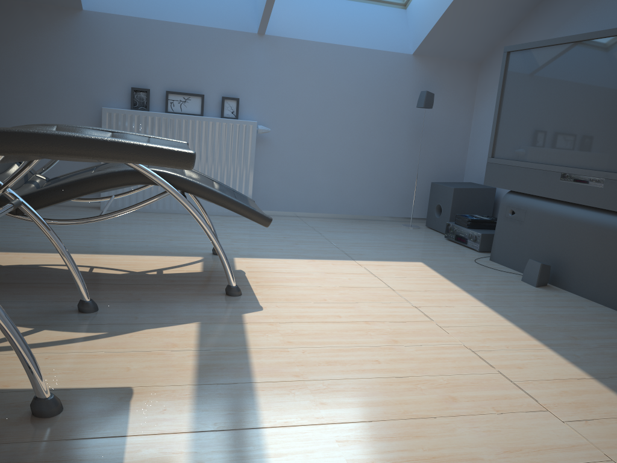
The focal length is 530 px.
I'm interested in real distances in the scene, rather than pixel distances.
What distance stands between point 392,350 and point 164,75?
3186 millimetres

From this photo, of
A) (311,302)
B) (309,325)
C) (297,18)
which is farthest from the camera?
(297,18)

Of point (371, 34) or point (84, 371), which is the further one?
point (371, 34)

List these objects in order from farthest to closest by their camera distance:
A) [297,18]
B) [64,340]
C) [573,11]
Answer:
1. [297,18]
2. [573,11]
3. [64,340]

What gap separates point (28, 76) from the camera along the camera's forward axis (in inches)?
158

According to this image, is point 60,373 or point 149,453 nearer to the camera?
point 149,453

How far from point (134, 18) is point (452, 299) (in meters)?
3.20

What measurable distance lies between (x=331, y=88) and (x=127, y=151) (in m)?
3.48

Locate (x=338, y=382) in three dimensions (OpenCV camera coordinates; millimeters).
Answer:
(94, 477, 1690)

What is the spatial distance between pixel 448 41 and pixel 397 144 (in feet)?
3.19

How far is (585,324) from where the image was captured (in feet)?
8.18

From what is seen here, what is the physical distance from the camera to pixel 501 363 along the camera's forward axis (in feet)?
6.42

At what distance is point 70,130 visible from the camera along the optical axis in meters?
1.78

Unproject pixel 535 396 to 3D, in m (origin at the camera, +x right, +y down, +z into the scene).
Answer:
(0.73, 0.53, 1.72)

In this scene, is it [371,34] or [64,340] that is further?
[371,34]

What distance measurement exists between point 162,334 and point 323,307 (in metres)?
0.76

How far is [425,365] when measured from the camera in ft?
6.15

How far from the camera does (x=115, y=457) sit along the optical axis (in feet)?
4.02

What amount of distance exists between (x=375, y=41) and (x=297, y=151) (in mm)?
1174

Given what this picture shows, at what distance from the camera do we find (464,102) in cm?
495

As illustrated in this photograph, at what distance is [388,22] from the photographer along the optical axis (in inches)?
188

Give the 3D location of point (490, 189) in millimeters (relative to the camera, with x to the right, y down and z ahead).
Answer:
(1529, -351, 4483)

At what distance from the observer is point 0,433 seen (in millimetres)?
1275
